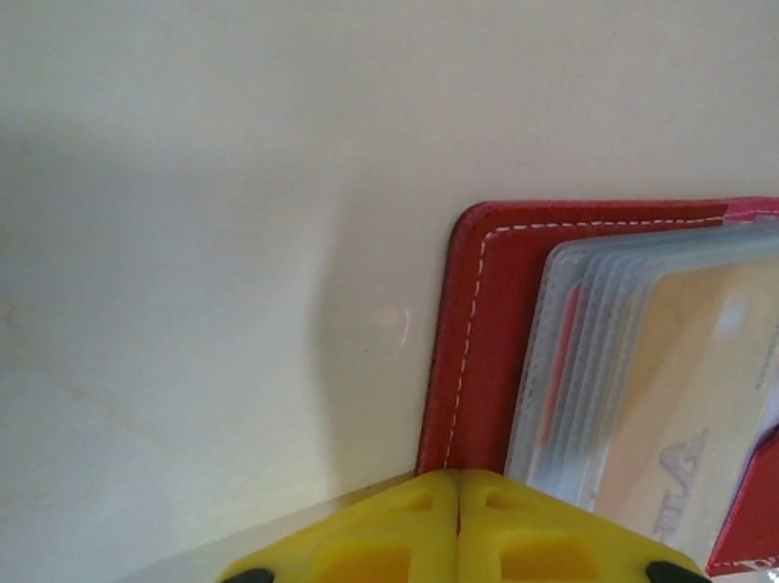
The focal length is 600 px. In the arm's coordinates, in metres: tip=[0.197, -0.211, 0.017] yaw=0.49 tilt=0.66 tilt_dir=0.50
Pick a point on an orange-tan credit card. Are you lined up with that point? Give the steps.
Orange-tan credit card: at (694, 386)
Where the gripper would land if lowered straight down: (447, 490)
Gap right in the image ≈ 0.042 m
Gap up in the image ≈ 0.009 m
Image right, in the arm's axes = (cos(yaw), sin(yaw)) = (cos(0.49), sin(0.49)) = (0.882, 0.471)
Image up, in the arm's axes = (-sin(yaw), cos(yaw)) = (-0.471, 0.882)
Move = gap right · image right + gap up · image up = 0.042 · (0.882, 0.471) + 0.009 · (-0.471, 0.882) = (0.033, 0.028) m
New position = tip + move = (0.197, -0.211) + (0.033, 0.028) = (0.230, -0.183) m
Distance to move = √(0.033² + 0.028²) = 0.043 m
Lined up (within 0.02 m)? 0.043 ≥ 0.02, so no
